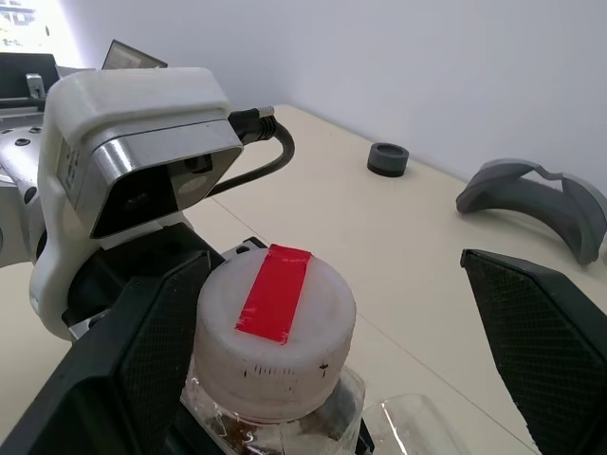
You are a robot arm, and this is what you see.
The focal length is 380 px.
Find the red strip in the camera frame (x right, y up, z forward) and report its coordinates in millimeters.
-6, -19, 93

